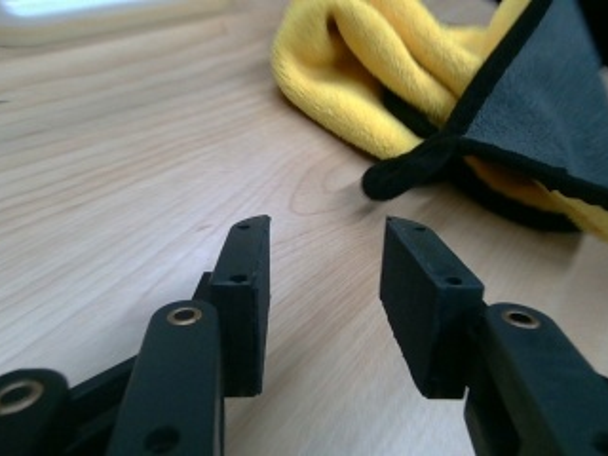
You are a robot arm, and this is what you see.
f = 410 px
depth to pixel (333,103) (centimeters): 19.9
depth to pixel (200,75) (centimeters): 20.6
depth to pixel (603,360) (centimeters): 17.2
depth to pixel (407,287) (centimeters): 8.8
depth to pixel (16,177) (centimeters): 13.7
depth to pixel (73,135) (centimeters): 15.6
